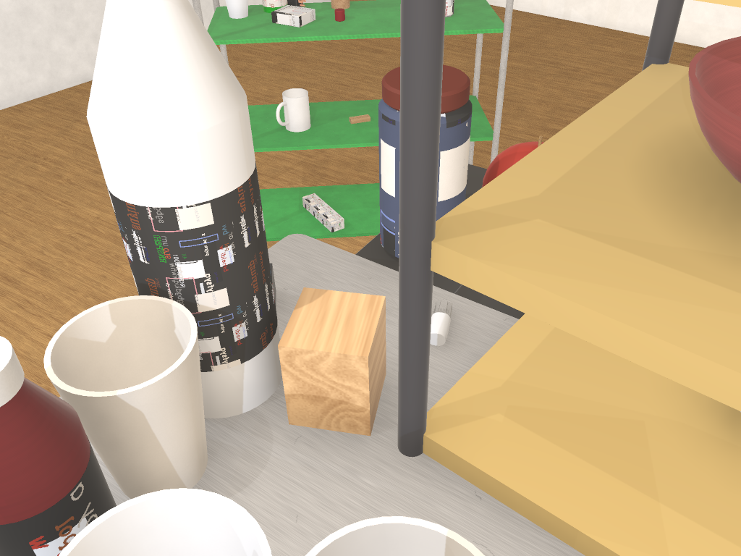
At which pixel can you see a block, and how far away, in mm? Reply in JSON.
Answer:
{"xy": [334, 360], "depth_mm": 365}

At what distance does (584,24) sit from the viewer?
3602 millimetres

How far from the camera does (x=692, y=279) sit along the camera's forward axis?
0.272 metres

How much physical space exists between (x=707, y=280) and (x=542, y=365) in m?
0.159

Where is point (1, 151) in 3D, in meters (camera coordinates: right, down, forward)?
(-1.389, -0.476, 2.529)

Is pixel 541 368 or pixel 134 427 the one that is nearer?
pixel 134 427

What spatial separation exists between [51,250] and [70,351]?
184.5 centimetres

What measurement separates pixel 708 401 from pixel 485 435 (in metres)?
0.135

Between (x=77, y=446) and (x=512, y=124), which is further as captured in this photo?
(x=512, y=124)

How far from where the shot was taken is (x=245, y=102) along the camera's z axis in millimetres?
327

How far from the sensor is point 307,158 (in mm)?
2437

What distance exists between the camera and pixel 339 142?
184.5 cm

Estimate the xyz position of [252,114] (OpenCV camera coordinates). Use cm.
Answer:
(-35.2, -49.1, 201.2)

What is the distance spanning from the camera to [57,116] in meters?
2.775

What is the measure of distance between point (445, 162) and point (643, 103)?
133 mm

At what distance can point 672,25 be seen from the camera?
0.449 meters

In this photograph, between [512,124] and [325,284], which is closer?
[325,284]

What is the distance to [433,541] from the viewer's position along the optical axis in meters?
0.262
